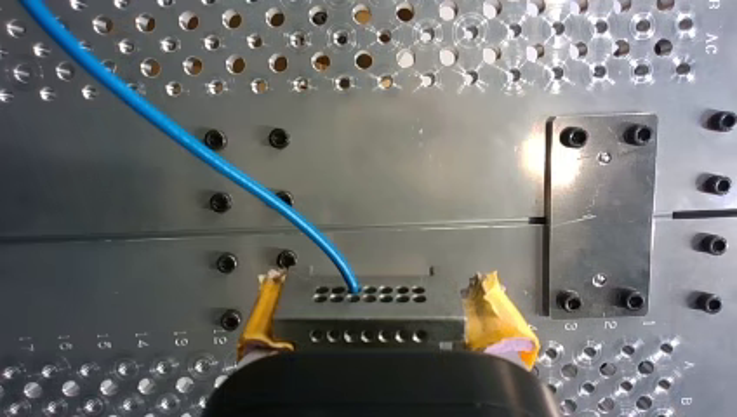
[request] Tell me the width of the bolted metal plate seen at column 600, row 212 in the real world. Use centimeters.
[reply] Around 5.0 cm
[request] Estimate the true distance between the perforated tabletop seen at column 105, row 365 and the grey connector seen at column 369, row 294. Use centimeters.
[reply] Around 21.7 cm
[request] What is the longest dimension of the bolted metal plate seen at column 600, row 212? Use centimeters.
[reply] Around 9.9 cm
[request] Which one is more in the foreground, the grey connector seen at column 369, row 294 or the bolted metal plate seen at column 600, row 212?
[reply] The grey connector
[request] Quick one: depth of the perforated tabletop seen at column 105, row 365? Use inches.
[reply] Around 10.7 in
